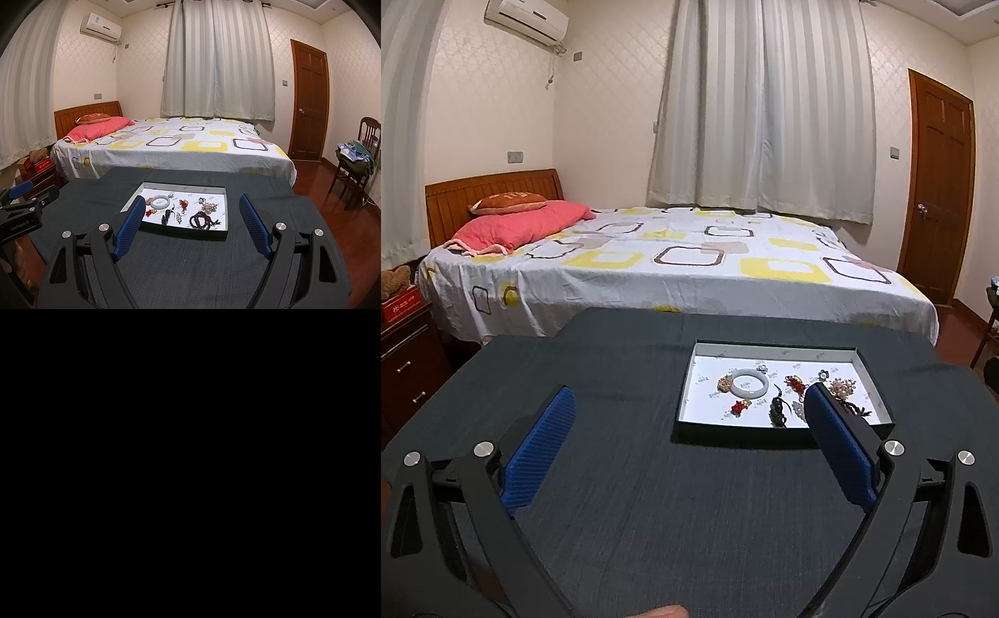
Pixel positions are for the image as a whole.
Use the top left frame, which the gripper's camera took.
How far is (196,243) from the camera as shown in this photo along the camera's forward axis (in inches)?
13.09

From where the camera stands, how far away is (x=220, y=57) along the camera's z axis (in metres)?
1.63

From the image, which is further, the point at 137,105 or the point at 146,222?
the point at 137,105

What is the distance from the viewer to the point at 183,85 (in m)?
1.92

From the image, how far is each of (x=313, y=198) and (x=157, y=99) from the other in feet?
8.28

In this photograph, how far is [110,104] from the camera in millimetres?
1991

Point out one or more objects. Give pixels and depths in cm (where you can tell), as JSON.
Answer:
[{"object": "dark bead bracelet", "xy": [201, 221]}, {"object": "bed", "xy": [166, 147], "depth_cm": 85.3}, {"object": "table", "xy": [190, 262], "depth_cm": 28.1}, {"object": "white jade bangle", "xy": [161, 202]}, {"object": "wooden door", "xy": [307, 100], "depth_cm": 163.3}]

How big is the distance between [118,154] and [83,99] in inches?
56.93

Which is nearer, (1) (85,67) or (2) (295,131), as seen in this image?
(1) (85,67)

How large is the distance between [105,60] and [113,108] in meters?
0.89

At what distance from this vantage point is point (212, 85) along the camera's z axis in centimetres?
182.2

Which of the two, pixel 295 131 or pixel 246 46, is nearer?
pixel 246 46

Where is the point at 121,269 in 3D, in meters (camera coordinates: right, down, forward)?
(-0.169, 0.260, 0.241)

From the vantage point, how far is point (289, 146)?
6.555 feet

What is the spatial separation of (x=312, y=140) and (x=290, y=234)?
2708 millimetres

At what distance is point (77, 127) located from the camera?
122.6 cm

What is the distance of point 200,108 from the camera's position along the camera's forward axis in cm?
198.5

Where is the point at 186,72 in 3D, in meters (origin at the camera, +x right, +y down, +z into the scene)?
(-0.079, -1.221, 1.777)
